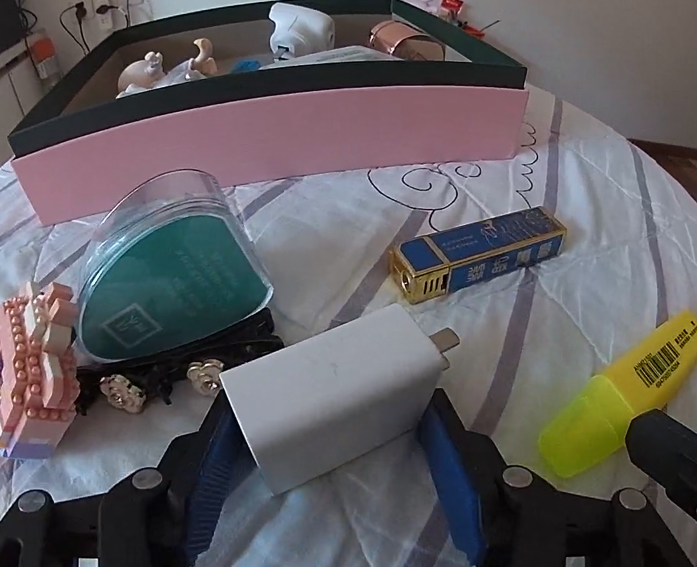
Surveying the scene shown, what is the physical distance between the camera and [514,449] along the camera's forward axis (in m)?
0.11

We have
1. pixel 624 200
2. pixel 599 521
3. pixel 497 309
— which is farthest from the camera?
pixel 624 200

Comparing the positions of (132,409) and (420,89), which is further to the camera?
(420,89)

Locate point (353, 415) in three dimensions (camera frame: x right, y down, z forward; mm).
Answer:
(1, 29, 86)

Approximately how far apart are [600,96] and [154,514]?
2.16 metres

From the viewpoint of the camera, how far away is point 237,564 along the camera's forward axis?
0.09 meters

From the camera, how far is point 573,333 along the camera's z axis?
0.14 m

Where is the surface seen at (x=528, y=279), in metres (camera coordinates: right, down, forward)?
(0.075, -0.002, 0.159)

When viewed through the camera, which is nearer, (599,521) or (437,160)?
(599,521)

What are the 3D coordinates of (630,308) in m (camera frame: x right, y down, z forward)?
(0.123, 0.010, 0.147)

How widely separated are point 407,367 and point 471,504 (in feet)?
0.11

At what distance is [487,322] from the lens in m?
0.14

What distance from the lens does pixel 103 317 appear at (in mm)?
111

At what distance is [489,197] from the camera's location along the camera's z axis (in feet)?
0.64

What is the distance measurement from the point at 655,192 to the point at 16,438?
34.3 centimetres

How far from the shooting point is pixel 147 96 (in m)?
0.16

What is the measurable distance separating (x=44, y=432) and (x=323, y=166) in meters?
0.17

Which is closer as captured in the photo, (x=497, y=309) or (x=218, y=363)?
(x=218, y=363)

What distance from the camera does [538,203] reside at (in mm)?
193

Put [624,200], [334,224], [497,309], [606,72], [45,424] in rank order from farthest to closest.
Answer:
[606,72] → [624,200] → [334,224] → [497,309] → [45,424]

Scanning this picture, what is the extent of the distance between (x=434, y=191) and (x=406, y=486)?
141 mm

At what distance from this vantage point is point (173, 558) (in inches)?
2.36

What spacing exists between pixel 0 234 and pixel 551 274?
11.45 inches
